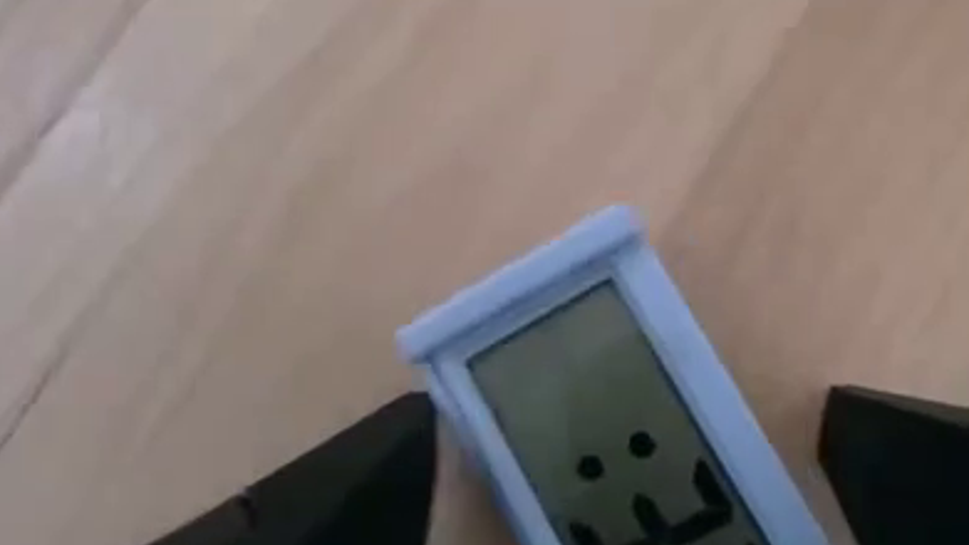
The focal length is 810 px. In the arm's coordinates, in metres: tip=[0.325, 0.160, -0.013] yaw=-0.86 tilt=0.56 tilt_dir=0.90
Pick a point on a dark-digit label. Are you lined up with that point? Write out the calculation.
Dark-digit label: at (630, 496)
Going straight down, the gripper lands at: (644, 432)
Offset right in the picture ≈ -0.002 m
Offset up in the picture ≈ -0.008 m
Picture right, in the arm's axes = (cos(yaw), sin(yaw)) = (cos(-0.86), sin(-0.86)) = (0.652, -0.758)
Picture up, in the arm's axes = (-sin(yaw), cos(yaw)) = (0.758, 0.652)
Move = offset right · picture right + offset up · picture up = -0.002 · (0.652, -0.758) + (-0.008) · (0.758, 0.652) = (-0.007, -0.004) m
Target = tip + move = (0.325, 0.160) + (-0.007, -0.004) = (0.318, 0.156) m
Distance to move = √((-0.007)² + (-0.004)²) = 0.008 m
Lined up (within 0.02 m)? 0.008 < 0.02, so yes
